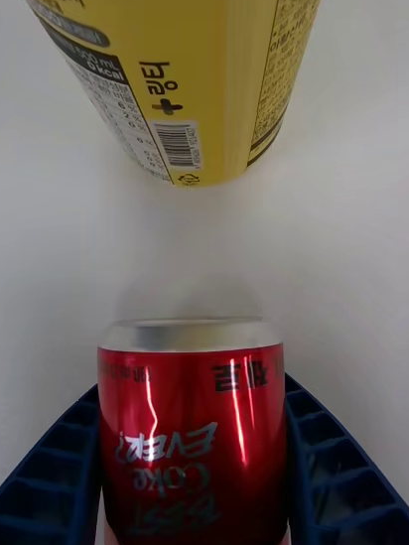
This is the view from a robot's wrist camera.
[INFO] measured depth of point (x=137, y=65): 6.8cm
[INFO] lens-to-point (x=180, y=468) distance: 9.0cm
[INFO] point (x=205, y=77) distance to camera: 7.3cm
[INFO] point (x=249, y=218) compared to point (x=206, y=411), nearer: Point (x=206, y=411)
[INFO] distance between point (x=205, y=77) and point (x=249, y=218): 7.4cm
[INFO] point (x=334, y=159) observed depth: 14.4cm
